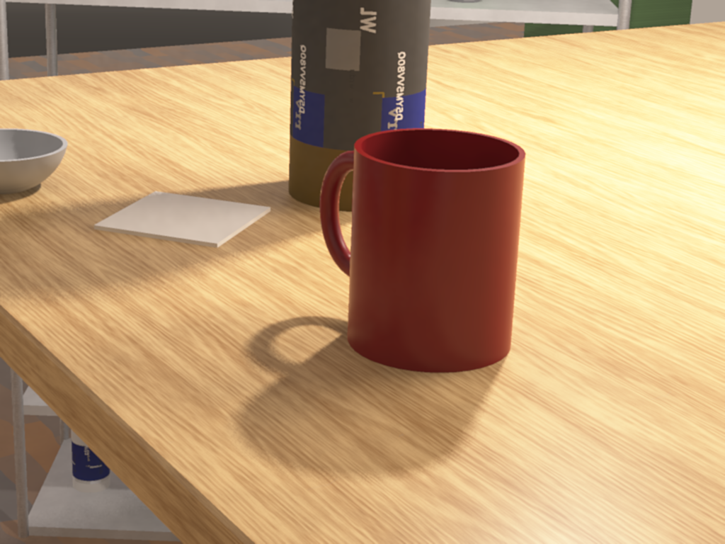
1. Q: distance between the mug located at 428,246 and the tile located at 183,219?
26.4 cm
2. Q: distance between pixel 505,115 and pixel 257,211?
35.5 cm
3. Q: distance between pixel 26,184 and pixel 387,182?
34.6 cm
